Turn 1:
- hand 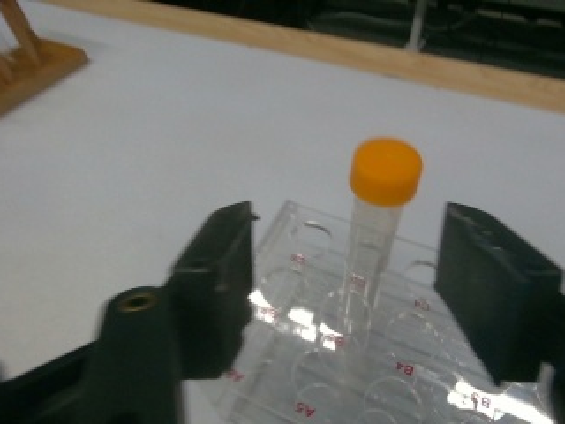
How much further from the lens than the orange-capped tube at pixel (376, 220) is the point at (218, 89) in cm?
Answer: 24.3 centimeters
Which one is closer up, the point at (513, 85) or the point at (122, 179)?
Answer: the point at (122, 179)
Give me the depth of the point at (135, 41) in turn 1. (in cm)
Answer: 43.5 centimeters
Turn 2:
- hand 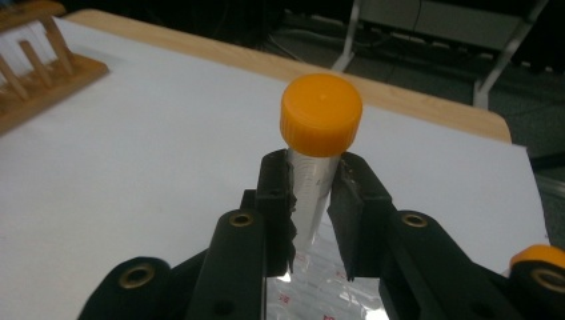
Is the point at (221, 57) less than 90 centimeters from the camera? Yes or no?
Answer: yes
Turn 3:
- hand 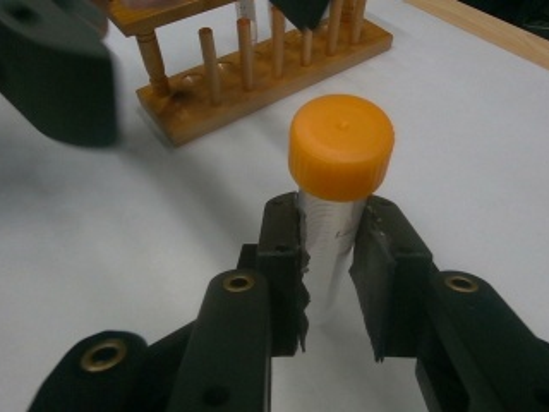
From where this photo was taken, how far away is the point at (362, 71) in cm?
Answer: 34.7 centimeters
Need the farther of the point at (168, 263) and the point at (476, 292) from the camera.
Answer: the point at (168, 263)
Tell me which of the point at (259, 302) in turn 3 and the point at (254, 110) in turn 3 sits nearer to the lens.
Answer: the point at (259, 302) in turn 3
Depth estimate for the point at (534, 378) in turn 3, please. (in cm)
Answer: 4.6 centimeters
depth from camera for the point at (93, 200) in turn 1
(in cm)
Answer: 27.8 centimeters
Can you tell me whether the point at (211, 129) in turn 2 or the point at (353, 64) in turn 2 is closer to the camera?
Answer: the point at (211, 129) in turn 2
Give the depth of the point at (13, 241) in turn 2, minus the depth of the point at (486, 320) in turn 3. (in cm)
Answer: 17.2 centimeters
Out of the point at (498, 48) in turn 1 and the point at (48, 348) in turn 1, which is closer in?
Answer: the point at (48, 348) in turn 1
